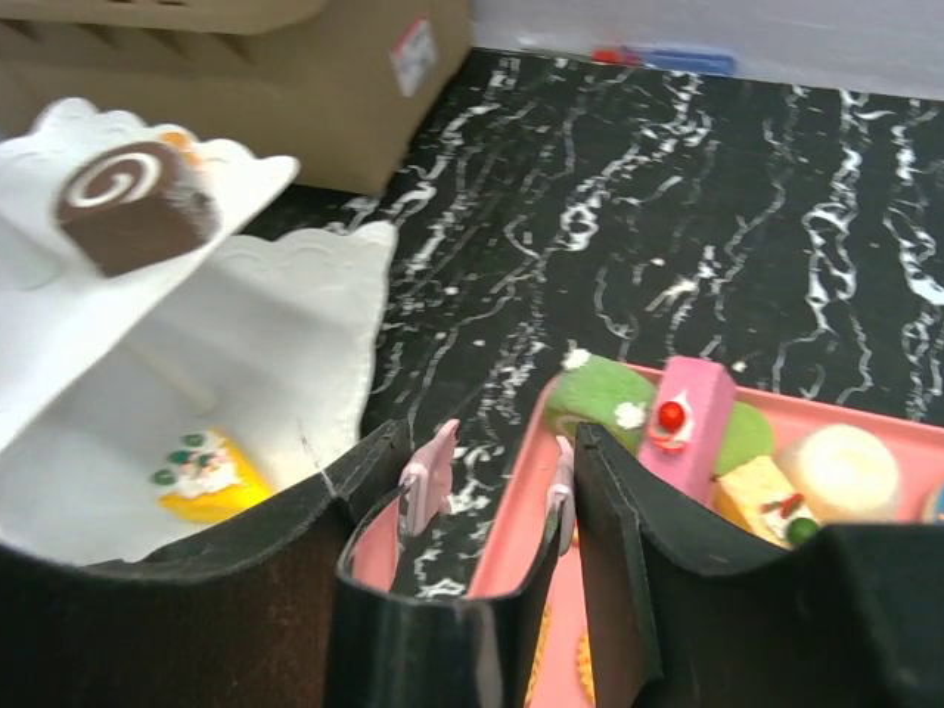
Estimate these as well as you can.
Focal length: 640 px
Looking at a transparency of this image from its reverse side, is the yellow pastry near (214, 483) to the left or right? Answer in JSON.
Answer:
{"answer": "right"}
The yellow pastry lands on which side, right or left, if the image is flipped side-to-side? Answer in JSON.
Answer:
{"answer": "right"}
